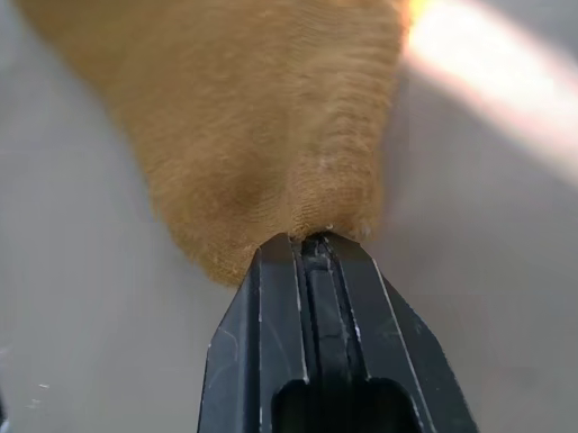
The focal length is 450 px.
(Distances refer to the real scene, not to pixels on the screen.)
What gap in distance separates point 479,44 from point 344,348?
0.094m

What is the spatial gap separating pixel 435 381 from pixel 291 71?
0.081m

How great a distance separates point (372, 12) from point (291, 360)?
0.091 m

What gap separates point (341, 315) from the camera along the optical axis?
66 millimetres

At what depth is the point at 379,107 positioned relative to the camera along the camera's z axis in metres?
0.102

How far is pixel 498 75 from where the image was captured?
11.5 centimetres

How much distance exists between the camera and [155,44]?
5.33 inches

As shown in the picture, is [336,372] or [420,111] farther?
[420,111]

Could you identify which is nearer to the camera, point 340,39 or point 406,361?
point 406,361

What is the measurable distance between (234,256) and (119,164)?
64 millimetres

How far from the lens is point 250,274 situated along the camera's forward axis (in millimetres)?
73

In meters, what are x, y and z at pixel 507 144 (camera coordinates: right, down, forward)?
(0.053, -0.017, 0.110)

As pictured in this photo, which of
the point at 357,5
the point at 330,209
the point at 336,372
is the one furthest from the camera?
the point at 357,5

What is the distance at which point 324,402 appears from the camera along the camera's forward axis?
0.059 meters

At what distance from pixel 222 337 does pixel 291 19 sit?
8.9cm

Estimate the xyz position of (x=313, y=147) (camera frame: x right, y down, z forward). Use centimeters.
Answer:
(0.5, -1.5, 9.8)

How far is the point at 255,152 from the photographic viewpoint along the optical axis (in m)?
0.108

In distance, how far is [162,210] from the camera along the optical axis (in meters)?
0.113

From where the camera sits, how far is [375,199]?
0.328 ft

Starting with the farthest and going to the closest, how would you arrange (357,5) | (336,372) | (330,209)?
(357,5), (330,209), (336,372)

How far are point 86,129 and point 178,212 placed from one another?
0.067 m

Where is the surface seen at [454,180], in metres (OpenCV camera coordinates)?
(0.040, -0.009, 0.109)

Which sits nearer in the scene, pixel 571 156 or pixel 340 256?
pixel 340 256
